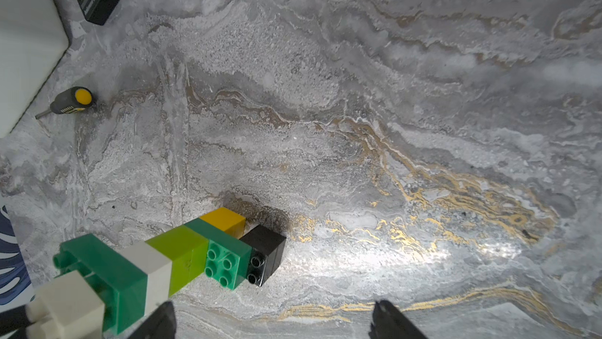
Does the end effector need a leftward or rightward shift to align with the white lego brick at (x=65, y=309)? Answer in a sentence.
The white lego brick at (x=65, y=309) lies to the gripper's left.
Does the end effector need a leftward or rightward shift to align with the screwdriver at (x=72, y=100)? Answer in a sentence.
The screwdriver at (x=72, y=100) lies to the gripper's left.
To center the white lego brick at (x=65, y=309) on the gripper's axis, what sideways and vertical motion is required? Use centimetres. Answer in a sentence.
Aligning the claw with the white lego brick at (x=65, y=309) in gripper coordinates takes 12.1 cm left and 3.7 cm down.
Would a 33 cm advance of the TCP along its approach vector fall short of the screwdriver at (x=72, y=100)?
No.
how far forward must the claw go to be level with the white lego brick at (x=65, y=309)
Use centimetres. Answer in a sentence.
Counting only the direction the gripper points, the white lego brick at (x=65, y=309) is ahead of the jaw tips by 2.9 cm.
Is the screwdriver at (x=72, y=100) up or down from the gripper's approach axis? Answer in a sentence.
For pointing at the screwdriver at (x=72, y=100), the required vertical shift in the tool frame is up.
